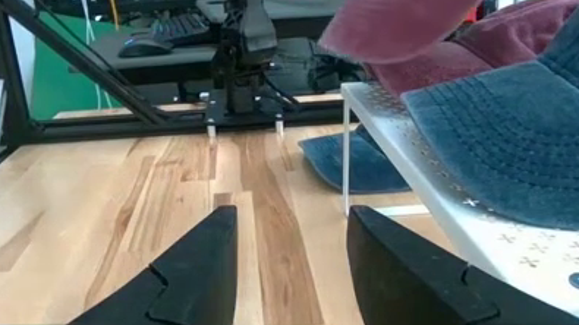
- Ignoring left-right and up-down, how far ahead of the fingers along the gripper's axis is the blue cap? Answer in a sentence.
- Moving straight along its axis, the tool tip reaches the level of the blue cap after 10.1cm.
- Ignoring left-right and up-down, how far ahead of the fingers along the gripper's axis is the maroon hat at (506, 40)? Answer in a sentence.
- Moving straight along its axis, the tool tip reaches the level of the maroon hat at (506, 40) after 24.5cm.
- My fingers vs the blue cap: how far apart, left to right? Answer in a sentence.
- The left/right gap between the gripper fingers and the blue cap measures 12.8cm right.
